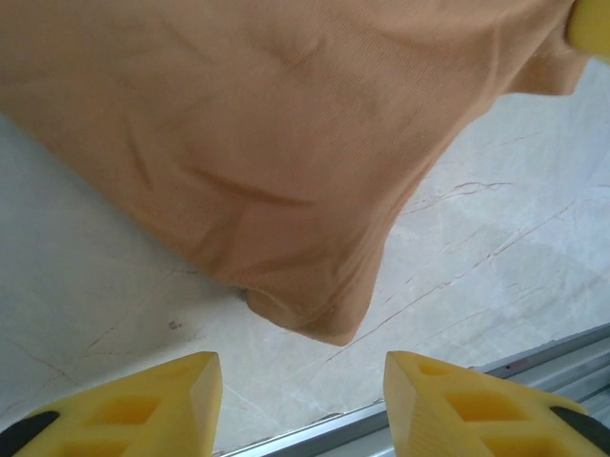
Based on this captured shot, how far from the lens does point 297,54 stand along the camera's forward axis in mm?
86

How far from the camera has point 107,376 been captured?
0.095 m

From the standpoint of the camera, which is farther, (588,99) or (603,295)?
(603,295)

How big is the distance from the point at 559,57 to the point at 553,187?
0.203ft

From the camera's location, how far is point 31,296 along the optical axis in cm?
8.0

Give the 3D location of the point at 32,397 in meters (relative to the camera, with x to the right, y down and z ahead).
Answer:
(-0.063, 0.040, 0.088)

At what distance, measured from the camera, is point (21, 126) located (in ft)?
0.226

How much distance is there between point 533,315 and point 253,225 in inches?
6.75

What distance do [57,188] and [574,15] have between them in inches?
5.32

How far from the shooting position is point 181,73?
78 mm

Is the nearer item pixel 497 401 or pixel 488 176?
pixel 497 401

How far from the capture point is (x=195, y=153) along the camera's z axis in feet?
0.277

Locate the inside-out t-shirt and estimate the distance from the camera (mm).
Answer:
(267, 143), 90 mm

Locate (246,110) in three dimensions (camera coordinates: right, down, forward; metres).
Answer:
(-0.012, -0.027, 0.086)

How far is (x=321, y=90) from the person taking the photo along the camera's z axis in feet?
0.298

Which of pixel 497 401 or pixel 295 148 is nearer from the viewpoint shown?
pixel 497 401

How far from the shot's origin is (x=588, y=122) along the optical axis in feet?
0.508

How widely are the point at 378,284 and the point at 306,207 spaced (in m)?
0.047
